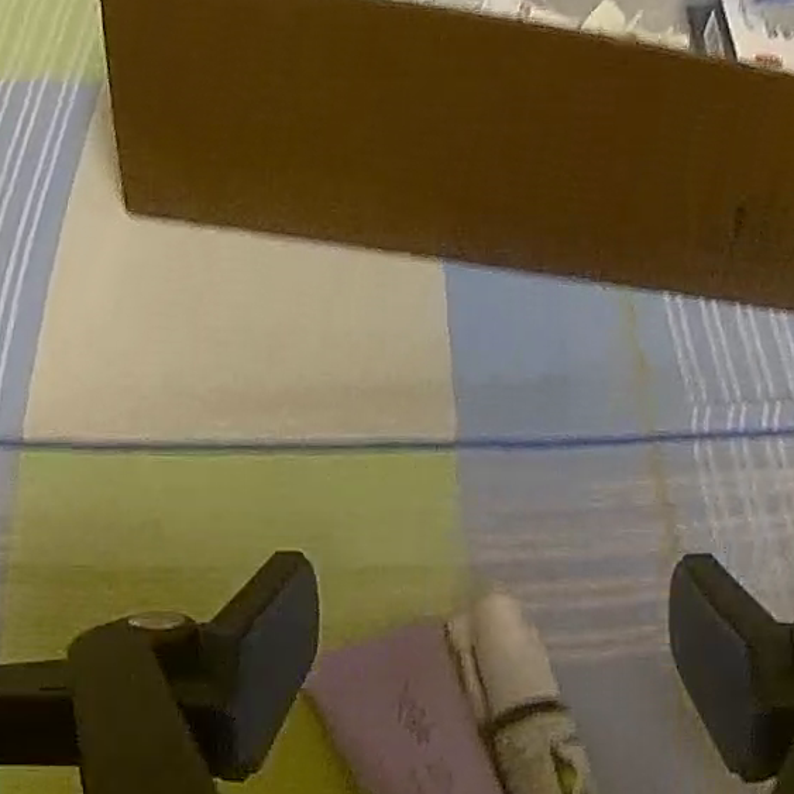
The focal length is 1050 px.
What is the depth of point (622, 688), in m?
0.31
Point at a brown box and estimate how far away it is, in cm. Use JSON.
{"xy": [268, 102], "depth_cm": 32.9}
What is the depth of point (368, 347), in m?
0.37
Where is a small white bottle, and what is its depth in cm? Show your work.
Position in the image: (526, 719)
Endpoints: (488, 743), (570, 716)
Size in the image = √((570 − 488)² + (743 − 716)²) = 86 px
Real size ≈ 2.4 cm
Distance = focal length × real size / size in the image = 1050 × 2.4 / 86 = 29.3 cm
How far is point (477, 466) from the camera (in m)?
0.35
